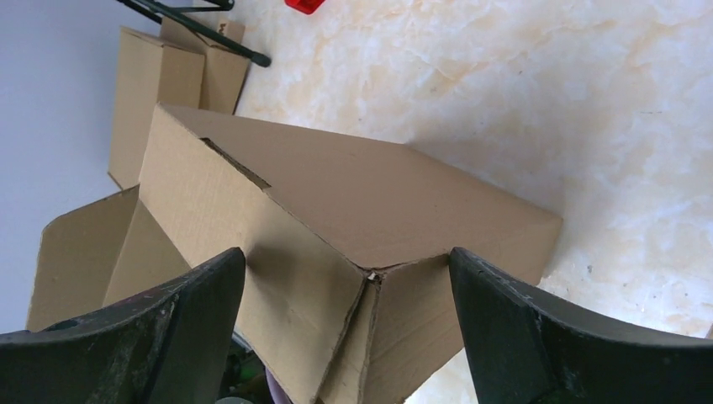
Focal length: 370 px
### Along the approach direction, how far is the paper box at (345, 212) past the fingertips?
1.7 centimeters

